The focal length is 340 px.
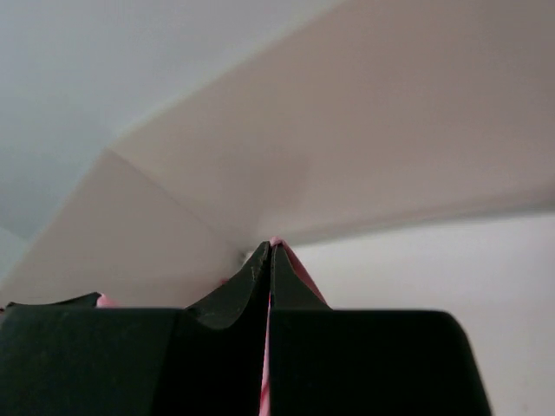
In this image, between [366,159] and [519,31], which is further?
[366,159]

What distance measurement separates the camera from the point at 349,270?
868mm

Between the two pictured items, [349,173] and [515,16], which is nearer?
[515,16]

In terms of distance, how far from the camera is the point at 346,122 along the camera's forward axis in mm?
620

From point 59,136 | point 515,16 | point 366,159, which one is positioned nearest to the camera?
point 515,16

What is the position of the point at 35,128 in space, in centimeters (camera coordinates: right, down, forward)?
(-68.4, -21.0, 92.0)

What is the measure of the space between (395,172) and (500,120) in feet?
0.69

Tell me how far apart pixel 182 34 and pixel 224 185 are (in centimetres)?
38.2

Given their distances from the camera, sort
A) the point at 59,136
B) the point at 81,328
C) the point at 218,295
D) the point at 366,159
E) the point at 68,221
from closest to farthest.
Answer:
the point at 81,328
the point at 218,295
the point at 366,159
the point at 68,221
the point at 59,136

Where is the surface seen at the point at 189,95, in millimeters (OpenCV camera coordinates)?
(-187, -214, 662)

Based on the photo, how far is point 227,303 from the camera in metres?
0.08

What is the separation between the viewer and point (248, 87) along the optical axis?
1.988 feet

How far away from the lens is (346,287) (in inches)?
33.23

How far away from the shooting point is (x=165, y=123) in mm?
741

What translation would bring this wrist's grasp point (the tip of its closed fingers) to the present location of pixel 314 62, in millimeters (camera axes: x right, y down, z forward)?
(52, -245, 387)

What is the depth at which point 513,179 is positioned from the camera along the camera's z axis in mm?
651

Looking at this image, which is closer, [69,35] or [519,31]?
[519,31]

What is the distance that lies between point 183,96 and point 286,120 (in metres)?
0.22

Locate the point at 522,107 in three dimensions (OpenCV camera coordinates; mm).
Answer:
(367, -151, 521)

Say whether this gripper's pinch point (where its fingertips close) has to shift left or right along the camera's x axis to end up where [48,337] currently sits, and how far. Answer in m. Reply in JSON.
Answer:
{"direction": "left", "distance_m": 0.017}

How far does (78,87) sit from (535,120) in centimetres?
90.1

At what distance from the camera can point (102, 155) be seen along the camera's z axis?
881 mm

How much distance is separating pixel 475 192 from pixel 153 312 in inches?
30.89

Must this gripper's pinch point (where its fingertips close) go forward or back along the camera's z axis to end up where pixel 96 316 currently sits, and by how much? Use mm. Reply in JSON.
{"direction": "back", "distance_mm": 115}

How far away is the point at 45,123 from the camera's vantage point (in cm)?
89.2

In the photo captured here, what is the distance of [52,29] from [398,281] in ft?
2.89

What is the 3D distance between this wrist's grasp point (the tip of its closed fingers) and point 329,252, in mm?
817
